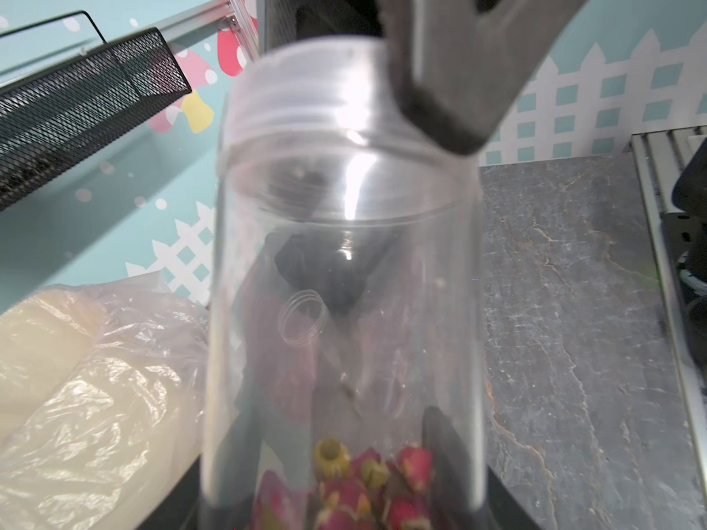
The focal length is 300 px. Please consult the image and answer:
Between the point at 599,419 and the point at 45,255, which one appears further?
the point at 45,255

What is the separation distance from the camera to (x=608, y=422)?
0.932 feet

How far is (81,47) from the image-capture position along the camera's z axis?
452 mm

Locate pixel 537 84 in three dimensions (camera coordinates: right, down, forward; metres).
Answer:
(0.327, -0.304, 0.541)

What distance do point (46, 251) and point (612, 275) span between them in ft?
2.634

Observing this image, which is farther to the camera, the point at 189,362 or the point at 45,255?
the point at 45,255

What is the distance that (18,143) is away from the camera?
0.377m

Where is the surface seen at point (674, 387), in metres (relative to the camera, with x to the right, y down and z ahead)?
(0.290, 0.104, 0.286)

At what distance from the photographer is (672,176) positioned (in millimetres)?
447

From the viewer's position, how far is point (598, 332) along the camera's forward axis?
339 millimetres

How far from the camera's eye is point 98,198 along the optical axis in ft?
1.619

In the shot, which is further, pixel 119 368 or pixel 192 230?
pixel 192 230

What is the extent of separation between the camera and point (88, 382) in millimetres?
149

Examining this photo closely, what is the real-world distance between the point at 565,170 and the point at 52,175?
2.468 ft

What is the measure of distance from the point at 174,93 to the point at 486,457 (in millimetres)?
605

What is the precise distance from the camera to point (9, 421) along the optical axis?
0.252m

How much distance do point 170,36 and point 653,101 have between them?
85.7 cm
